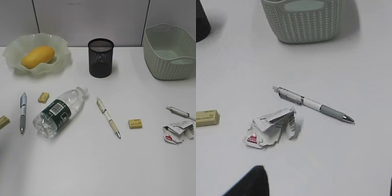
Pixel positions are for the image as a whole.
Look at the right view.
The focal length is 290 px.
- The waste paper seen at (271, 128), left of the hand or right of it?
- Left.
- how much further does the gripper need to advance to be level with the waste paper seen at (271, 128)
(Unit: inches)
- About 10.6 inches.
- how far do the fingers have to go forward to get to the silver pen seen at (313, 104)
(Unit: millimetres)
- About 313 millimetres.
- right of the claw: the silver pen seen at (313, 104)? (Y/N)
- N.
